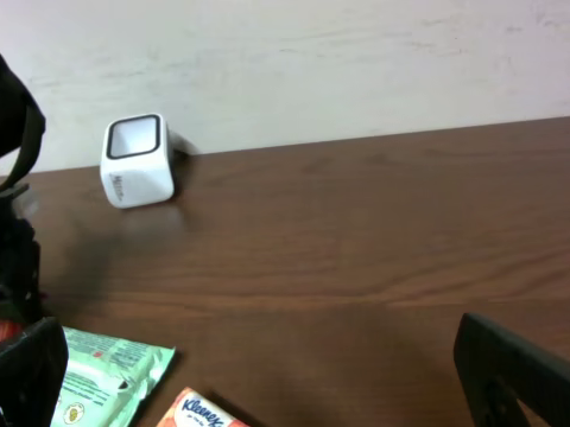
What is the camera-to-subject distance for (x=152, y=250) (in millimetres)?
406

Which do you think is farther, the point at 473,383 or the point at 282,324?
the point at 282,324

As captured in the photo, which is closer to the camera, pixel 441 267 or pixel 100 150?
pixel 441 267

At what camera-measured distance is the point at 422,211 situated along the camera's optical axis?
411 mm

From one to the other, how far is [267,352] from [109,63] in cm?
47.8

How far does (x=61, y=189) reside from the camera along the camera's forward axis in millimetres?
566

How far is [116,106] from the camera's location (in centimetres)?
57.2

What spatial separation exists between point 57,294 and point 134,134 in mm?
232

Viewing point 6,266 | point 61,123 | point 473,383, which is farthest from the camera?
point 61,123

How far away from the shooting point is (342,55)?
53.1 centimetres

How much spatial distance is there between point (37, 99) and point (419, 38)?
0.57m

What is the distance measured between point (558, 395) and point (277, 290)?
27.7cm

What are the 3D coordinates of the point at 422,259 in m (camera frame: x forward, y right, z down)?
(0.350, 0.120, 0.040)

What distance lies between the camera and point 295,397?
252 mm

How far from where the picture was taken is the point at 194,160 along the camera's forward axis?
0.59 metres

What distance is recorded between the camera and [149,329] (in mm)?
314

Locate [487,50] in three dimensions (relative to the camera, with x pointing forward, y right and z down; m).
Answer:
(0.528, 0.268, -0.217)

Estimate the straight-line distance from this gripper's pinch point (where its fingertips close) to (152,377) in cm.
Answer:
19.9

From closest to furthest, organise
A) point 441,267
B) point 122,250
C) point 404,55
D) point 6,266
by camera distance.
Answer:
point 6,266 < point 441,267 < point 122,250 < point 404,55

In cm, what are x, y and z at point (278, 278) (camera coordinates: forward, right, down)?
(35.1, -0.7, 5.9)

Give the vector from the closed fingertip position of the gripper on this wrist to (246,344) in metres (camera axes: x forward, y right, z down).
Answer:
(0.197, -0.022, 0.065)

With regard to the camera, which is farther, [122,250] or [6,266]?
[122,250]

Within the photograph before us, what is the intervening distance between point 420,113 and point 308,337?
0.41m

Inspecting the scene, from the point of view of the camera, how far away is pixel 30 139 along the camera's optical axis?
0.806ft

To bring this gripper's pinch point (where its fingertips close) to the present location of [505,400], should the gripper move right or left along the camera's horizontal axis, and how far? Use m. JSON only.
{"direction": "right", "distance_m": 0.055}

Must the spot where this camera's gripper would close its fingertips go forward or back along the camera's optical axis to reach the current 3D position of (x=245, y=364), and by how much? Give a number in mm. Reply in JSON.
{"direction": "forward", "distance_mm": 182}

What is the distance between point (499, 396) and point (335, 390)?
0.18 metres
